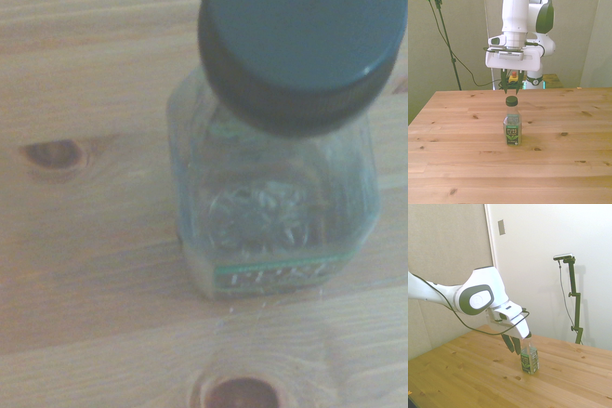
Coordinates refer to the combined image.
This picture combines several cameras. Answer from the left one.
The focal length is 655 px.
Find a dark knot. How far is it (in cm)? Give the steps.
Location: (240, 399)
Opposite edges: (207, 407), (276, 394)
Span in pixels = sqrt((276 - 207)**2 + (407 - 394)**2) = 70 px
True span ~ 2.9 cm
Distance = focal length * true span / span in pixels = 655 * 2.9 / 70 = 27.1 cm
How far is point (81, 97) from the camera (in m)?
0.310
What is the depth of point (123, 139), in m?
0.305
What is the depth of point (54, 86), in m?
0.310
